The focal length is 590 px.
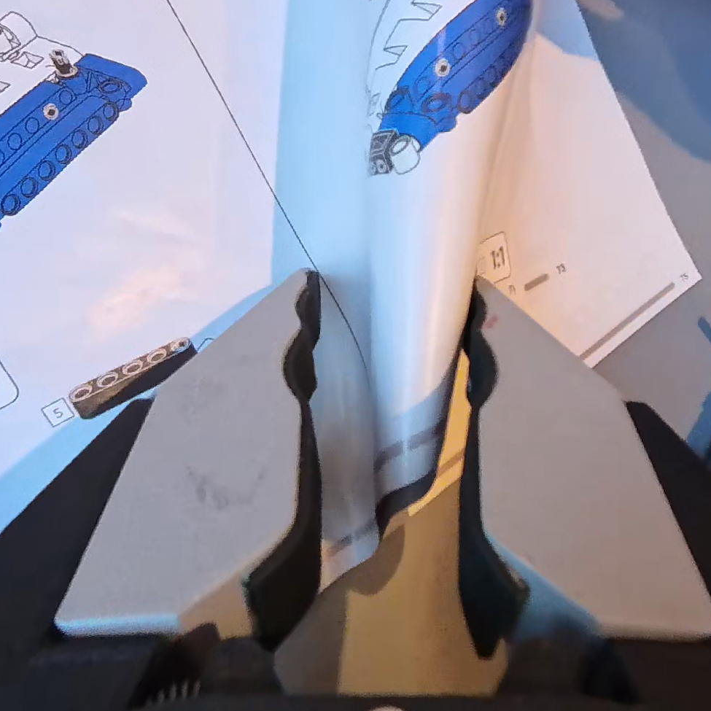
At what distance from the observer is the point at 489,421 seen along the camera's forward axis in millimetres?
89

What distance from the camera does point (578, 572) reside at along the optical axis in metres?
0.067

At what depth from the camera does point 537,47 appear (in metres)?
0.191

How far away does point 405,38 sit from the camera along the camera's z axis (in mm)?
114

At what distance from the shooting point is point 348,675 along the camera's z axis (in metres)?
0.152

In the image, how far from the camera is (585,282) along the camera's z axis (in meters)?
0.191

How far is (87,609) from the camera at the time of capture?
0.068m

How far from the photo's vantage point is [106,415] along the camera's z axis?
133 millimetres

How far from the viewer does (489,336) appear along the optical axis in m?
0.107

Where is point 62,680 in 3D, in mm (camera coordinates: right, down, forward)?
(-28, 32, 61)
